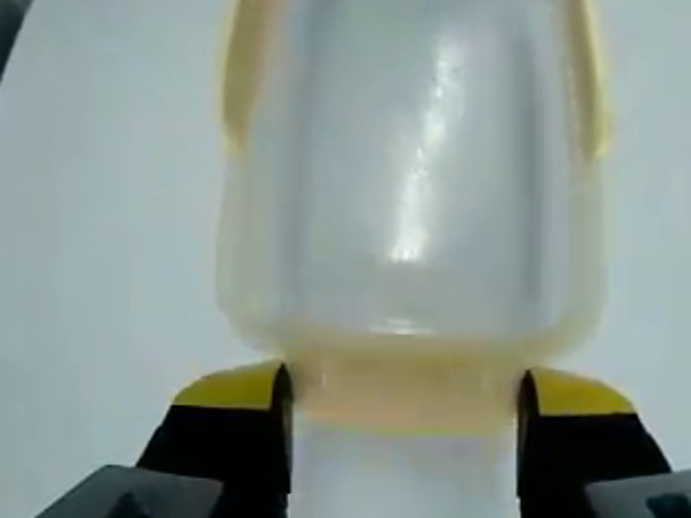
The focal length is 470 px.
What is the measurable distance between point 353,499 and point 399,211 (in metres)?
0.128

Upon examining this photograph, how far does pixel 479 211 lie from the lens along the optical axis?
18.5 centimetres

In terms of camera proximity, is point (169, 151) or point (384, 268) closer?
point (384, 268)

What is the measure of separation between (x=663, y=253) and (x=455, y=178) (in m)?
0.105

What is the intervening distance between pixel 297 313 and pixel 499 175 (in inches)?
3.99

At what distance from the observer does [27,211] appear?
0.219 m

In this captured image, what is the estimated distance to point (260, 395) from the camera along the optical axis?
100 millimetres

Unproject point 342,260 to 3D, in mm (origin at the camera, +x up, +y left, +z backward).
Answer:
(-1, 1, -194)

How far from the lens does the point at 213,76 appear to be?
0.691 ft

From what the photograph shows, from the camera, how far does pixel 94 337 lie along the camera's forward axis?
0.208 meters

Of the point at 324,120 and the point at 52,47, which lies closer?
the point at 324,120

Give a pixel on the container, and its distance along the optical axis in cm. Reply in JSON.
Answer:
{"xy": [408, 102], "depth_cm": 19.1}

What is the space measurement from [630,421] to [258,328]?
153 millimetres

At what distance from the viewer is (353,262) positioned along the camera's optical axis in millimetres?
193

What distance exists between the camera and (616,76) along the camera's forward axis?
187 millimetres

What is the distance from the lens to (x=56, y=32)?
8.97 inches

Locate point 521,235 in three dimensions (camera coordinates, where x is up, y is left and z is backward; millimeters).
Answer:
(8, -73, -185)

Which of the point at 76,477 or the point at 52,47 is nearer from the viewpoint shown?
the point at 76,477
